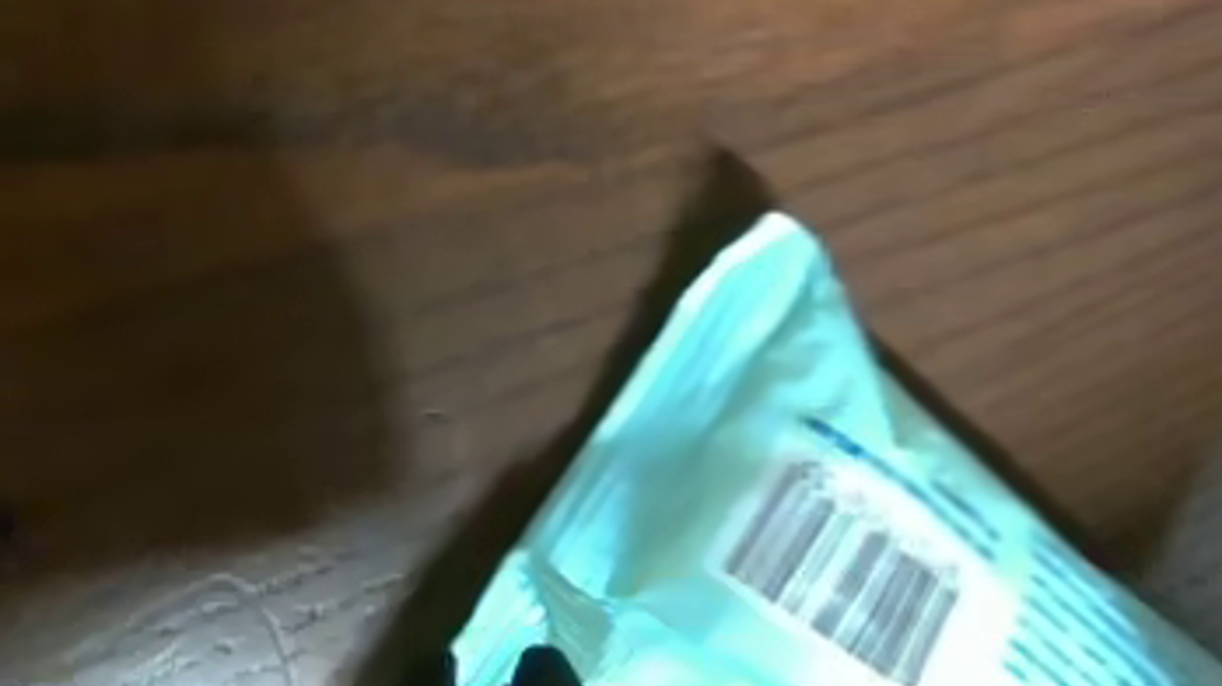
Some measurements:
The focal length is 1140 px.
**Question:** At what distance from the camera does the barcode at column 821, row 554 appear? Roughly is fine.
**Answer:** 4 inches, roughly.

